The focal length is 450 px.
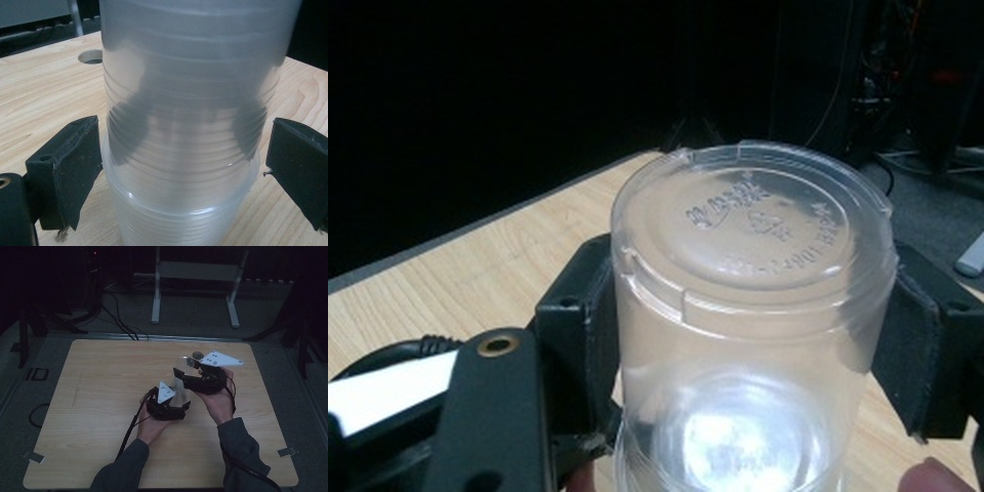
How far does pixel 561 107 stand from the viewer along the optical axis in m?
1.166

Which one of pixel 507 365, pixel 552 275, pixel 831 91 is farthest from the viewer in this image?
pixel 831 91

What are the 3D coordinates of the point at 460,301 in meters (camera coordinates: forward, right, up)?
(0.441, -0.185, -0.054)

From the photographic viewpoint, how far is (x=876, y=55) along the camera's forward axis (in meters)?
1.665

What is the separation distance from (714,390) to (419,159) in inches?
41.15

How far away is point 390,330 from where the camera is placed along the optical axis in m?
0.419

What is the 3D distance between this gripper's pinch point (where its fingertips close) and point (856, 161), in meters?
1.807

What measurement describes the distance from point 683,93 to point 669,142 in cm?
17.0

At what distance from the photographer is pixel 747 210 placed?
0.281ft

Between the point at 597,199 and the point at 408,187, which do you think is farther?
the point at 408,187

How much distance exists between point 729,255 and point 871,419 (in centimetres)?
29.7

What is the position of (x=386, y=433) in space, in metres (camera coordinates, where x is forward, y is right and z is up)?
(0.084, -0.048, -0.034)

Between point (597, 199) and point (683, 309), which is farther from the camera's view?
point (597, 199)

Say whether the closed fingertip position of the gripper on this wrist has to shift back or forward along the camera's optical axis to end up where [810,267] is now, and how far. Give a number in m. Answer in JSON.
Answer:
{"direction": "back", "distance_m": 0.037}

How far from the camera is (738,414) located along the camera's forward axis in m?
0.082

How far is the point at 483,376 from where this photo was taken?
66mm

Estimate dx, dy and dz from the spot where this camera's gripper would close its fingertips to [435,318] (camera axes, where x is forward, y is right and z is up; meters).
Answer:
(0.315, -0.219, -0.060)

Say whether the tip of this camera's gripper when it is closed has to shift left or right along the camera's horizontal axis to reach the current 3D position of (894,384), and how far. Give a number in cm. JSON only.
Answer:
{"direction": "right", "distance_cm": 2.8}

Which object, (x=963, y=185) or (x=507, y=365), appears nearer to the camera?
(x=507, y=365)

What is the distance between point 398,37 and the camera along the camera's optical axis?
86.6 cm

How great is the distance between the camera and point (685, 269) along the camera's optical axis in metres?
0.074

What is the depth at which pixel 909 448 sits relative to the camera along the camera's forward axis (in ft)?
0.942

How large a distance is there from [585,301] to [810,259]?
39 millimetres

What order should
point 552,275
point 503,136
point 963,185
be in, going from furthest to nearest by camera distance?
point 963,185 > point 503,136 > point 552,275

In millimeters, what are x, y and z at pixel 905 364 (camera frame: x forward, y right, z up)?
(79, 47, -22)

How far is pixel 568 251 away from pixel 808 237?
430 mm
